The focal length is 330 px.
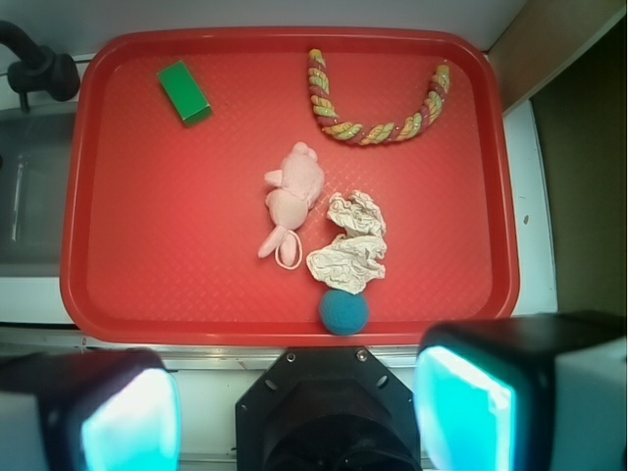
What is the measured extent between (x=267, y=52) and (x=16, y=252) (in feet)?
1.032

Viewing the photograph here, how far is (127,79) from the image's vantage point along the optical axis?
311 mm

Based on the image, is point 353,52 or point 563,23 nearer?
point 563,23

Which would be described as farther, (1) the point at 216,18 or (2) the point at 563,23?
(1) the point at 216,18

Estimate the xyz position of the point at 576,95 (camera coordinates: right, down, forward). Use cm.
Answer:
(24.6, -12.8, 25.9)

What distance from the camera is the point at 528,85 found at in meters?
0.276

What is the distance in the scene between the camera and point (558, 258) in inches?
11.45

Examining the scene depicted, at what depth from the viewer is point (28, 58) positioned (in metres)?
0.270

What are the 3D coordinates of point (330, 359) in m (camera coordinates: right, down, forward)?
(0.025, 0.095, 0.257)

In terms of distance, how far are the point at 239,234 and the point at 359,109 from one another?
0.538 feet

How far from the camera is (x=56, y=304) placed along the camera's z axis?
0.938ft

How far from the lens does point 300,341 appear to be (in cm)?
26.4

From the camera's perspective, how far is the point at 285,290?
0.284 m

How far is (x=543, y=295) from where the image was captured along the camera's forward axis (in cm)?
29.1

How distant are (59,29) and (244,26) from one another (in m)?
0.188

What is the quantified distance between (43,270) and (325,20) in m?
0.359

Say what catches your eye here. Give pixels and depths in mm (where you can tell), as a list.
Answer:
- pink plush toy (291, 195): 267 mm
- blue ball (343, 313): 255 mm
- striped rope (380, 133)
- green block (184, 93): 297 mm
